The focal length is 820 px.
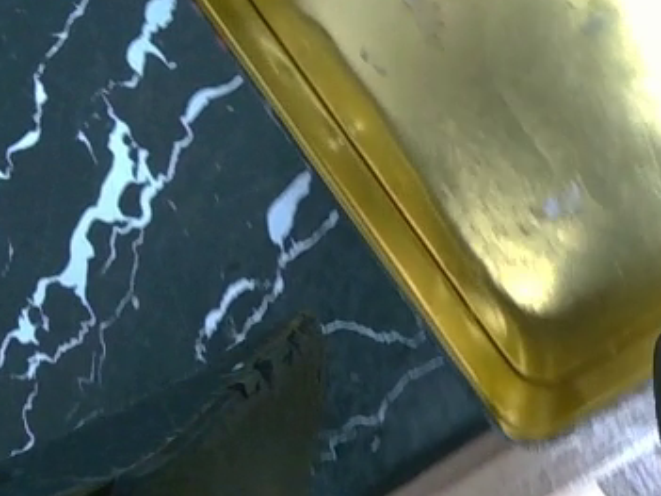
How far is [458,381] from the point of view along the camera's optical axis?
0.27m

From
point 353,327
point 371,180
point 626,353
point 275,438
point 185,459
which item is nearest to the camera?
point 185,459

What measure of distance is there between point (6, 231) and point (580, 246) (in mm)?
199

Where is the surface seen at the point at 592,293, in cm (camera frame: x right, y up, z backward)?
(8.1, -1.4, -24.4)

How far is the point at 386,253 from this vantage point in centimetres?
21.8

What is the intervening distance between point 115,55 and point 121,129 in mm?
24

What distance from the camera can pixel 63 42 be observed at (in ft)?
0.95

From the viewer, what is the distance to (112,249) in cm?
29.9

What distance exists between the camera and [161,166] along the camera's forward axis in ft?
0.94

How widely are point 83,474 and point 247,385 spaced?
30mm

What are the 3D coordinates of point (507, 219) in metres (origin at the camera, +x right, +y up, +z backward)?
(0.055, 0.009, -0.249)

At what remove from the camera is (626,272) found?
0.24 m

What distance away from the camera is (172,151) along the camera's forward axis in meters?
0.28

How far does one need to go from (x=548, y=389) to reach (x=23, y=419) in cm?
19.4

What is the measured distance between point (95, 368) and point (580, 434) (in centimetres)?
17.4

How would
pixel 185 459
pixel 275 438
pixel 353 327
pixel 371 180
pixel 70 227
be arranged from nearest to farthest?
pixel 185 459 < pixel 275 438 < pixel 371 180 < pixel 353 327 < pixel 70 227

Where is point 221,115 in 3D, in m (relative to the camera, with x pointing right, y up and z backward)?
(-0.034, 0.043, -0.277)

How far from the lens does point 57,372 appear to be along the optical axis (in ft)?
1.04

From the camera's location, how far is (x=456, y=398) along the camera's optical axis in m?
0.27

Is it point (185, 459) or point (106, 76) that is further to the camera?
point (106, 76)

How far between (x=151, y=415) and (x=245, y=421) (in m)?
0.01
